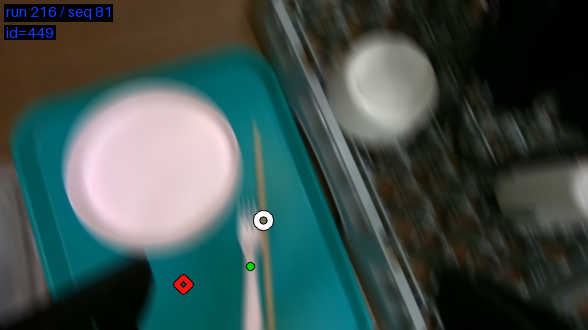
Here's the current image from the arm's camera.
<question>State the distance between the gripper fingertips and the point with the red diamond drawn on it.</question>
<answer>279 mm</answer>
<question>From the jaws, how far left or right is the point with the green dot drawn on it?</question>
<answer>Left: 49 mm</answer>
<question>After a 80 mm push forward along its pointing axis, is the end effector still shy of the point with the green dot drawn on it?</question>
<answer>Yes</answer>
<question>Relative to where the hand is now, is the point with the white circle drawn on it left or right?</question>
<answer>Left</answer>
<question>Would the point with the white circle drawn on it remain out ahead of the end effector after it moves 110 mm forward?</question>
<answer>Yes</answer>
